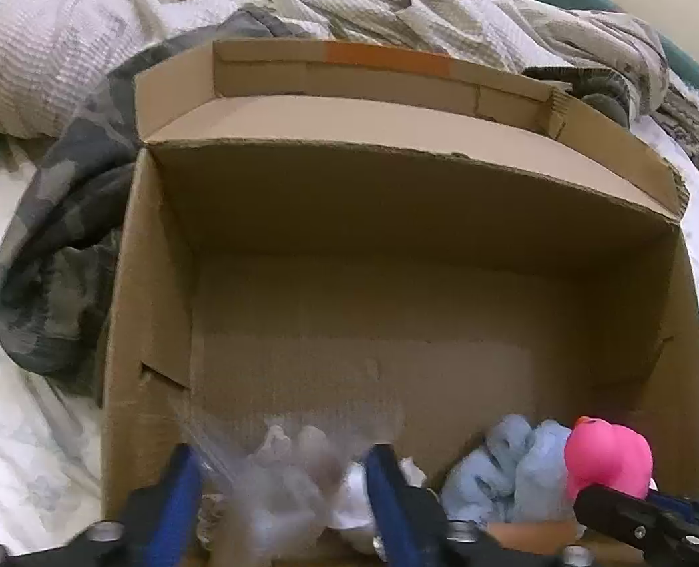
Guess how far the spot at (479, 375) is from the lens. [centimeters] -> 24.1 centimeters
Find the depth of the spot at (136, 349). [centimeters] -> 13.2 centimeters
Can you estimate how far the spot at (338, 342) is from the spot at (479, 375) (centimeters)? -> 9.0 centimeters
